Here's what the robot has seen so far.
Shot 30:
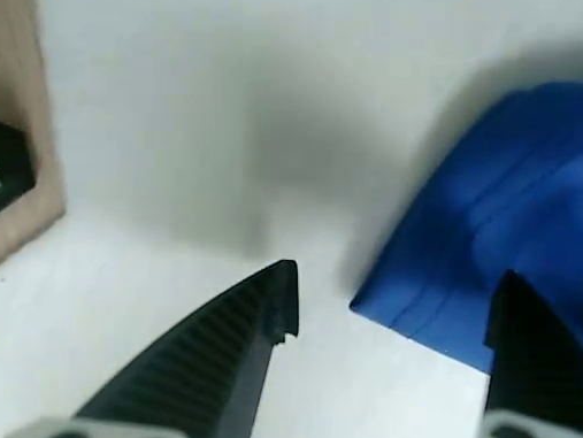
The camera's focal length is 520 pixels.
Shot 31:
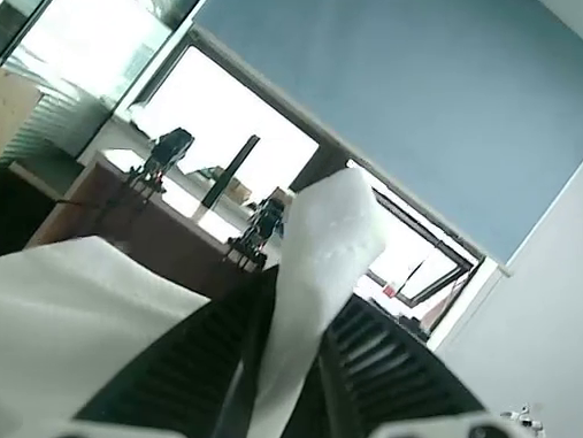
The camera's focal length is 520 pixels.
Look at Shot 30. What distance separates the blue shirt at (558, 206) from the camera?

5 inches

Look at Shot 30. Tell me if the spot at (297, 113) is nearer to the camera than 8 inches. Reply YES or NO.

YES

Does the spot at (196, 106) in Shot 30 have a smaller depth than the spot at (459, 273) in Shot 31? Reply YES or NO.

YES

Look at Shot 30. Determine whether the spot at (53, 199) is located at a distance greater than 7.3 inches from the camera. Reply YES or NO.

NO

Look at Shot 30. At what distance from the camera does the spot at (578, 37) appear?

4 inches

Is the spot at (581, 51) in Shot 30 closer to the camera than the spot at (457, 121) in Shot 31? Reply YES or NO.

YES

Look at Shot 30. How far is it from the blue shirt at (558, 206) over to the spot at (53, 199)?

5 inches

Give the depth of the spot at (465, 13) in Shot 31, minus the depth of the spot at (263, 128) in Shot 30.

76 inches

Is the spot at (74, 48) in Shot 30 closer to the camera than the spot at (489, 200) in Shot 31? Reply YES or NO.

YES

